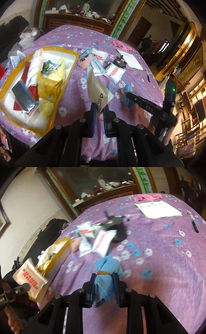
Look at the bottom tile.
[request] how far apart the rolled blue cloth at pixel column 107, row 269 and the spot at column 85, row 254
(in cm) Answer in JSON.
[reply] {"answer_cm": 13.5}
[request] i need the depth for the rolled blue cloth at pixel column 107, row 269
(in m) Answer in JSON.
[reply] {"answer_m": 0.124}
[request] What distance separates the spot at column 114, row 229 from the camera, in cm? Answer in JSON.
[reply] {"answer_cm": 18.9}
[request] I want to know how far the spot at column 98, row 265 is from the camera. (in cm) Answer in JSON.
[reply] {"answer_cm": 13.5}
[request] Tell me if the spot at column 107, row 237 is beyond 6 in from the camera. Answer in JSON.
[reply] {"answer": true}
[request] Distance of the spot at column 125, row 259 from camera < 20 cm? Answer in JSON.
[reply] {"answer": true}
